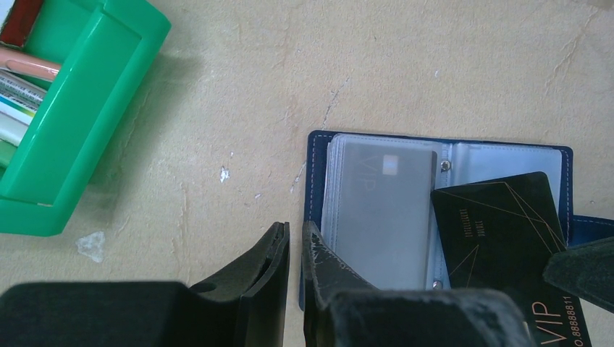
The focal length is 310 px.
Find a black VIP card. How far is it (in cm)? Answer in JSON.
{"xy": [507, 231], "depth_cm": 14.5}
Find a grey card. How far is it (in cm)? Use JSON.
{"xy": [380, 207], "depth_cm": 17.2}
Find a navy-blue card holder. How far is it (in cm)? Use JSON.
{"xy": [316, 173], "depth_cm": 17.9}
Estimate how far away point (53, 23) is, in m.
0.172
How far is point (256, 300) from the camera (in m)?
0.063
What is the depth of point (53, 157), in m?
0.137
